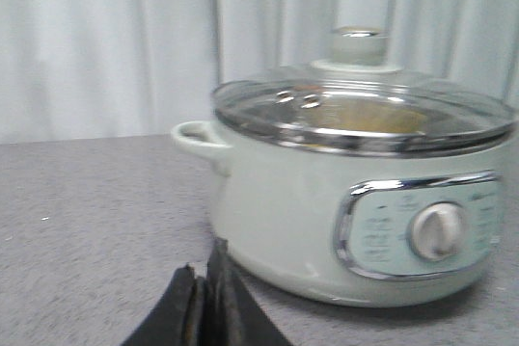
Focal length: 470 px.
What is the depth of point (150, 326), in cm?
9.0
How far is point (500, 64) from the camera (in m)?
0.86
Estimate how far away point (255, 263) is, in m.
0.37
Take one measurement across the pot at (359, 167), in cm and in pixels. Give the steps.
Actual span ≈ 20.0 cm
Opposite edges: (312, 63), (425, 301)
Span in the image = √((425 - 312)² + (301 - 63)²) = 263 px
